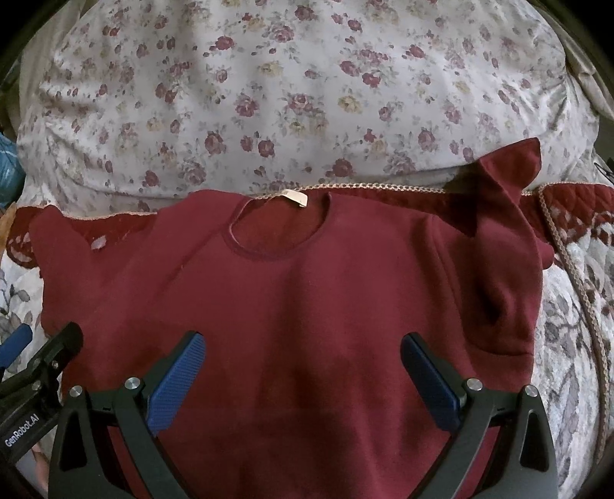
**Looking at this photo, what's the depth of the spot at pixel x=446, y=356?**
Close to 12.0 centimetres.

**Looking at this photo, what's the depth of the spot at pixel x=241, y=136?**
Close to 24.6 centimetres.

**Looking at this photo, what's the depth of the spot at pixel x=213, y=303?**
Close to 16.3 centimetres.

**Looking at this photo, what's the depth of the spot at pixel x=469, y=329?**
Close to 12.7 centimetres.

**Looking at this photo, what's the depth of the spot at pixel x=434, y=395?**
Close to 7.0 centimetres.

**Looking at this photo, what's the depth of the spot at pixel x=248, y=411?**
Close to 11.5 centimetres.

